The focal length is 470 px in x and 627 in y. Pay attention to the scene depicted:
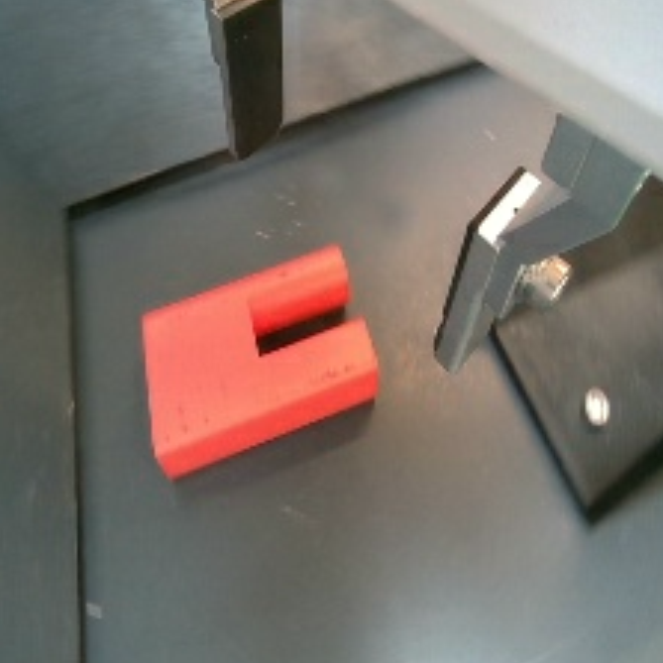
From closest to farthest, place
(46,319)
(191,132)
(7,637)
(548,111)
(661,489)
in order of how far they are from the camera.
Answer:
(7,637) < (661,489) < (46,319) < (191,132) < (548,111)

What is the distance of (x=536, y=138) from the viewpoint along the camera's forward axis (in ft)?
0.98

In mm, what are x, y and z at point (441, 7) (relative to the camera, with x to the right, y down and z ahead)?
(16, -36, 68)

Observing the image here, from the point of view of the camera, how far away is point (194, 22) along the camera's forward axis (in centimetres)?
27.4

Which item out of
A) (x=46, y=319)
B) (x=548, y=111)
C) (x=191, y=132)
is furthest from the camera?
(x=548, y=111)

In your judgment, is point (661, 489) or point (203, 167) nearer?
point (661, 489)

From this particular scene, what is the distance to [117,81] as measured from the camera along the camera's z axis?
268 millimetres

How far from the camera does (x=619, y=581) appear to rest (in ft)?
0.63

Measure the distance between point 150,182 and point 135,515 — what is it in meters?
0.16

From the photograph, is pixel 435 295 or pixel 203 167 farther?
pixel 203 167

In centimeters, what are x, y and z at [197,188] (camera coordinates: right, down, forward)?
(-8.4, -6.7, 28.8)

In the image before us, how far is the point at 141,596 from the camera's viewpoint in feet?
0.63

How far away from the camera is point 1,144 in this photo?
0.26 m

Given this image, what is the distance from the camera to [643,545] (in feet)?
0.65

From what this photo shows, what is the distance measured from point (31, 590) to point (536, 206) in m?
0.20

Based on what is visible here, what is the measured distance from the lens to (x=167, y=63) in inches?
10.77

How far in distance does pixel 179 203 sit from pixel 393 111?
0.15m

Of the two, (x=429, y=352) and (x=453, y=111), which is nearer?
(x=429, y=352)

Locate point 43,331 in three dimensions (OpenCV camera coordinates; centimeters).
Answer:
(-14.3, 0.0, 22.5)

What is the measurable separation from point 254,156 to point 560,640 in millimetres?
251

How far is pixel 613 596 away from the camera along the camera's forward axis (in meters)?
0.19

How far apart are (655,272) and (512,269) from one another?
181 millimetres

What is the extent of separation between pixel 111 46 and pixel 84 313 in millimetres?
120
